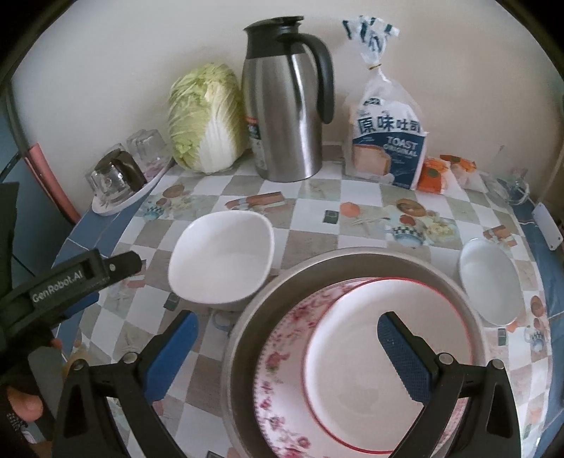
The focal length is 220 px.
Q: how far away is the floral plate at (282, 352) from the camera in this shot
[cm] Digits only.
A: 16.0
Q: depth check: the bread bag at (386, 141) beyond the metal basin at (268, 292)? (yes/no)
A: Yes
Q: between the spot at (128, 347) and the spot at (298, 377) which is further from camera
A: spot at (128, 347)
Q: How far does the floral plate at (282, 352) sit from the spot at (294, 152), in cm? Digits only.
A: 28.5
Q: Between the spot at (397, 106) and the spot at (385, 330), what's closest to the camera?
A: spot at (385, 330)
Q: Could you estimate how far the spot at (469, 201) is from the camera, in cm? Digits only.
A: 29.7
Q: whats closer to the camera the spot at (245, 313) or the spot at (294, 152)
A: spot at (245, 313)
